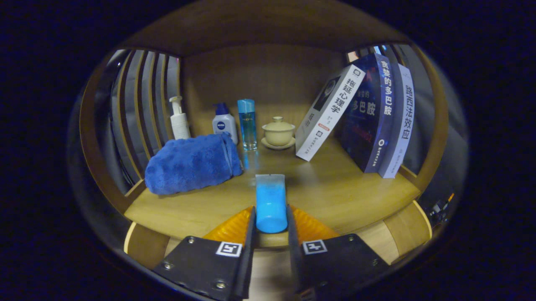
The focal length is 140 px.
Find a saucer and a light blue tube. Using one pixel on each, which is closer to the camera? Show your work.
Saucer: at (279, 148), depth ≈ 32.6 cm
Light blue tube: at (270, 202), depth ≈ 13.3 cm
Compare the depths: 13.3 < 32.6
Closer to the camera: light blue tube
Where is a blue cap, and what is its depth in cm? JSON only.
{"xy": [222, 109], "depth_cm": 32.3}
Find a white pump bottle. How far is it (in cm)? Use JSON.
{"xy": [179, 119], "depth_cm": 28.0}
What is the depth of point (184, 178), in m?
0.172
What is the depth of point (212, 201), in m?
0.176
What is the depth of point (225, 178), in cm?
21.4
